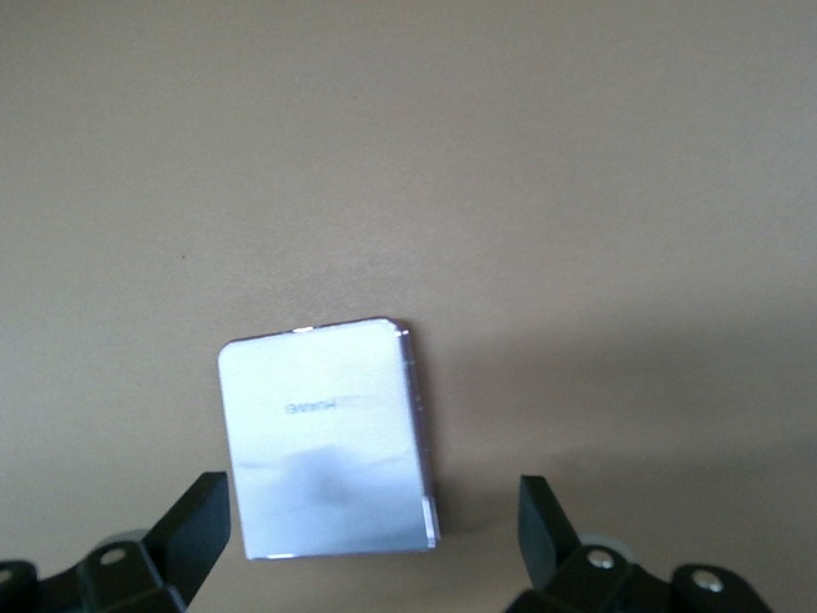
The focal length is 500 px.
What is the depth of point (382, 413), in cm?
18.3
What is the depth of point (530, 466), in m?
0.185
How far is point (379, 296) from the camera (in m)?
0.200
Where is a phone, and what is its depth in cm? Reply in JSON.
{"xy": [324, 409], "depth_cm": 18.7}
